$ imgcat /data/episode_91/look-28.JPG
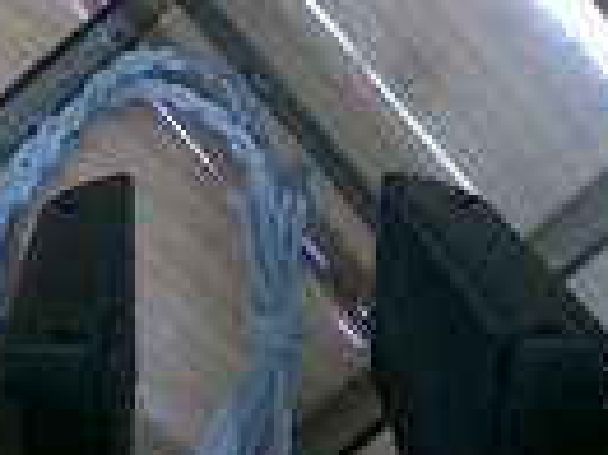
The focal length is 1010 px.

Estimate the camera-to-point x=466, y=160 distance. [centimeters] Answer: 14.8
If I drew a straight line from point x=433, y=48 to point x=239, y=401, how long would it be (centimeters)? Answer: 5.8
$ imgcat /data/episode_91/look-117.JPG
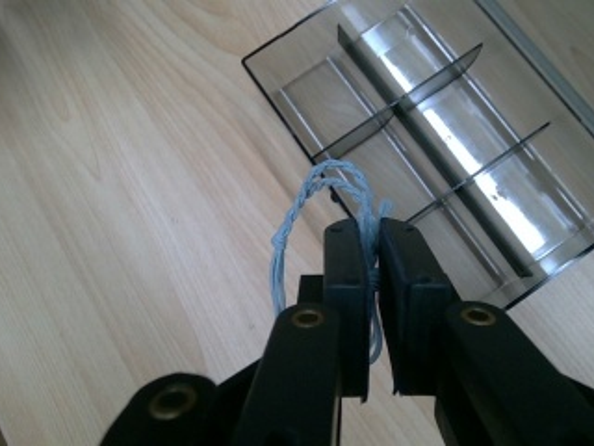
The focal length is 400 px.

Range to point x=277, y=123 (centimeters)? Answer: 25.9
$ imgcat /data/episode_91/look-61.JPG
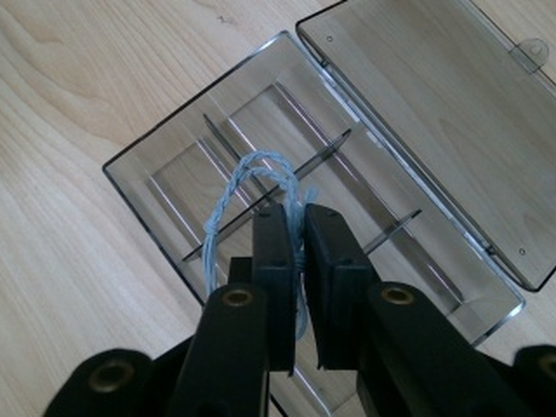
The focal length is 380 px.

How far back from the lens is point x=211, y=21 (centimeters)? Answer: 25.2
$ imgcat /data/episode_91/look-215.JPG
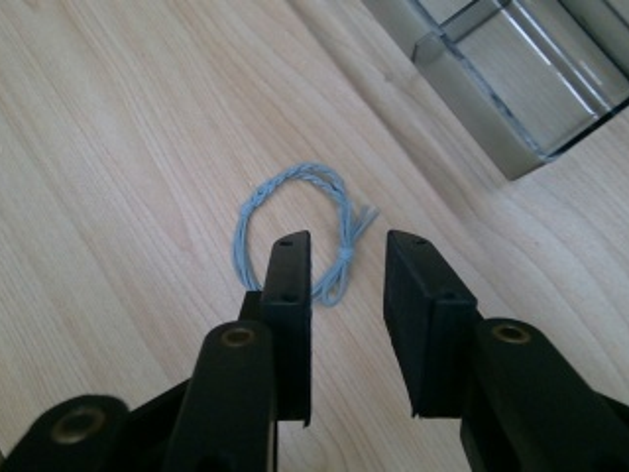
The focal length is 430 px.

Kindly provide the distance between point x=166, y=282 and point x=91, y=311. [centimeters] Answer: 3.6
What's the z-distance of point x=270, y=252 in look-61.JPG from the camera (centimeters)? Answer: 8.1
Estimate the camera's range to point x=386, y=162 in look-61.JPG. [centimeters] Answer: 23.7
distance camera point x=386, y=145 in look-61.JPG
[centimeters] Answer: 23.8
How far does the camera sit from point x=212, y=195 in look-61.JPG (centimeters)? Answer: 23.4
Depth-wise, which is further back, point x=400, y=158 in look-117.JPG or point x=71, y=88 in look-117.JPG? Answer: point x=71, y=88 in look-117.JPG
